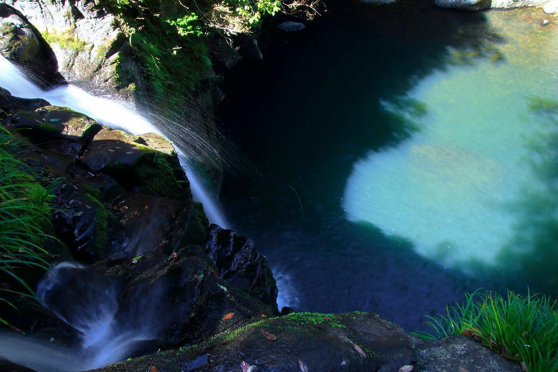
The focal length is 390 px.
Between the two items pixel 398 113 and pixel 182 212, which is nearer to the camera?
pixel 182 212

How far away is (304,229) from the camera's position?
275 inches

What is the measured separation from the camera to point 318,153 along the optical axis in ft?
29.2

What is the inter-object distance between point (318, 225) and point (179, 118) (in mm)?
3472

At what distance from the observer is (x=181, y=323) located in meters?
3.12

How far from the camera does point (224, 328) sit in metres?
2.98

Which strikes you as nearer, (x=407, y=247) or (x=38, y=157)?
(x=38, y=157)

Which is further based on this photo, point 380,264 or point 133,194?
point 380,264

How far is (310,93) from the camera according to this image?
440 inches

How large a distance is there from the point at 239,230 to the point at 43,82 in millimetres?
4214

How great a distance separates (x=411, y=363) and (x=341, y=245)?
417 cm

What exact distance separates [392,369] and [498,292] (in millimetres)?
4591

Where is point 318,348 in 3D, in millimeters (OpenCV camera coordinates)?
(244, 992, 2406)

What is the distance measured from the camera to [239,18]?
9.00m

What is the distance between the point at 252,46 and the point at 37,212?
982cm

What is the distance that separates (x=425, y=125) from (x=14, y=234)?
917cm

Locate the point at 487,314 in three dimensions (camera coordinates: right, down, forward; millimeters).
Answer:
(1583, 971, 2996)

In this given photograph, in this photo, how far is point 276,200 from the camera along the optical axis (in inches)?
296

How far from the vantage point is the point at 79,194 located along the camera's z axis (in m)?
4.09

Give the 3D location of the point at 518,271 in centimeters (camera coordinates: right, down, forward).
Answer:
(405, 145, 668)

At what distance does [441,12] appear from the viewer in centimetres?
1622

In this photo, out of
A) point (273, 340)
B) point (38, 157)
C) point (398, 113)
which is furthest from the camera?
point (398, 113)

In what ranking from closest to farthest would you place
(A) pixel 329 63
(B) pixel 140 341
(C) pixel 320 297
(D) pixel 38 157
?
(B) pixel 140 341 → (D) pixel 38 157 → (C) pixel 320 297 → (A) pixel 329 63
